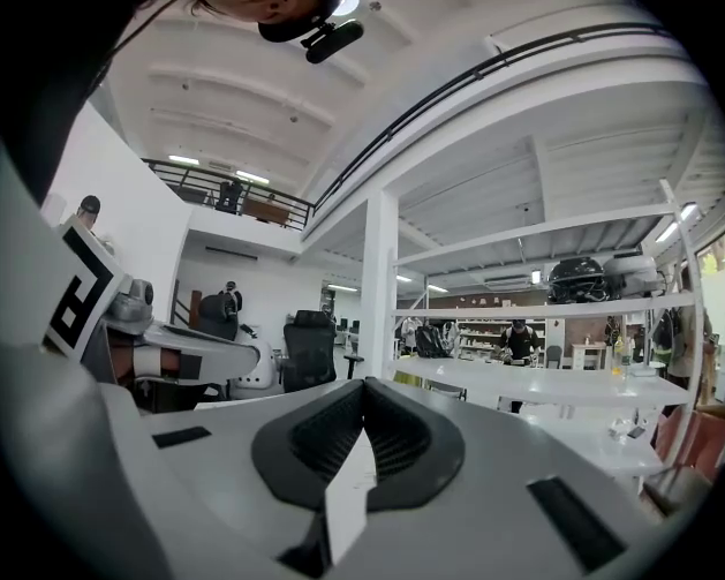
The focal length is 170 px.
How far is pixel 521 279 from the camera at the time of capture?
12.159 ft

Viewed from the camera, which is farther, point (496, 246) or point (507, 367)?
point (507, 367)

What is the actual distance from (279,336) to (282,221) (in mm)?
2727

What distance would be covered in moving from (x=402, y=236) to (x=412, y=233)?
20.0 cm

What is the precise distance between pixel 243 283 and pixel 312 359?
10.665 ft

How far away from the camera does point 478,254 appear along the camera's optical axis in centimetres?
107.3

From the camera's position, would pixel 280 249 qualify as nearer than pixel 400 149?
No

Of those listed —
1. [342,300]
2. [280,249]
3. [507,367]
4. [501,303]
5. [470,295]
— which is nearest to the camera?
[507,367]

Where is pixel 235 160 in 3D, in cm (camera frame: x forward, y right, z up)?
(457.0, -448.4, 458.0)

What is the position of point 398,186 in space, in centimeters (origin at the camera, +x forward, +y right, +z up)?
(151.6, 33.9, 99.5)

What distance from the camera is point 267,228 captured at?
3.13 meters

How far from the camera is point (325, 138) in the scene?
4.04m

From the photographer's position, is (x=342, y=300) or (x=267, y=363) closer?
(x=267, y=363)

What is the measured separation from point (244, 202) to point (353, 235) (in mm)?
2349

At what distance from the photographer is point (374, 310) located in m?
1.40

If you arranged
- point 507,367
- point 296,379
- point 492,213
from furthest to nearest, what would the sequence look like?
point 492,213
point 296,379
point 507,367

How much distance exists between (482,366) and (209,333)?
197.7 cm

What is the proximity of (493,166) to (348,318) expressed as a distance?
18.668 ft

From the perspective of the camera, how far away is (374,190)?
5.463ft

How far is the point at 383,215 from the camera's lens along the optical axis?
155.4 cm

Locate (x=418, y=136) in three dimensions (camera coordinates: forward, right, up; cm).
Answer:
(118.9, 48.1, 132.8)

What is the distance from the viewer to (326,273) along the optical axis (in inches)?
200.66

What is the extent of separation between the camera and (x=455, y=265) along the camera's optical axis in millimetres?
1401
